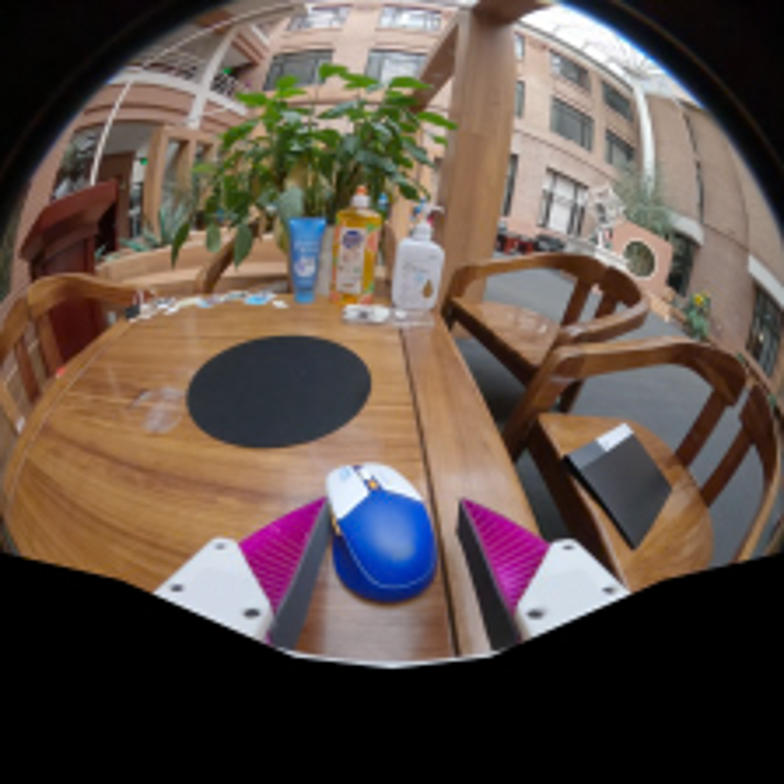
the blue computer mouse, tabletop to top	0.040 m
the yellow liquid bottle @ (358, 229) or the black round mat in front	The black round mat
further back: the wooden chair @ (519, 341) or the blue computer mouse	The wooden chair
